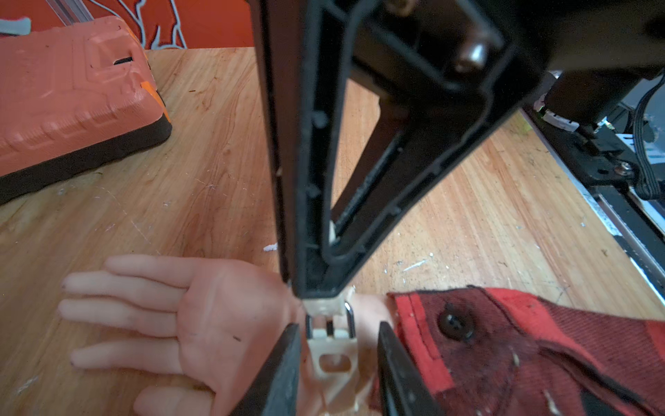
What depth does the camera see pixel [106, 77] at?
26.0 cm
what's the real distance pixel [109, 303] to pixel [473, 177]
31.4 cm
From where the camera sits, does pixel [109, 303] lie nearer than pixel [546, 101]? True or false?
true
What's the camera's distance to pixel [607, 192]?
23.2 cm
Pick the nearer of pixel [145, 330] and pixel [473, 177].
pixel [145, 330]
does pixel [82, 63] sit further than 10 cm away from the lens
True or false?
true
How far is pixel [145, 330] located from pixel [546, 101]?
43.7 cm
